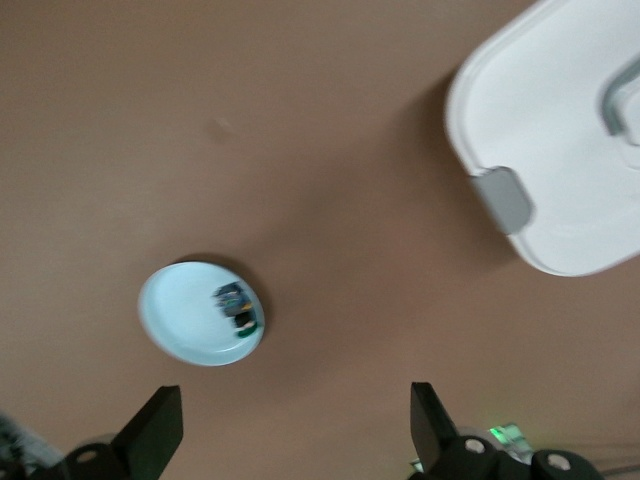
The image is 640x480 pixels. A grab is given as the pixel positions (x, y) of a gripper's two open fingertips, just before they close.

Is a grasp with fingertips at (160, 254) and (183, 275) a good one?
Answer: Yes

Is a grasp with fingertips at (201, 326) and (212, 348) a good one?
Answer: No

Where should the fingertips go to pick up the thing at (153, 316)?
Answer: [[224, 322], [269, 346]]

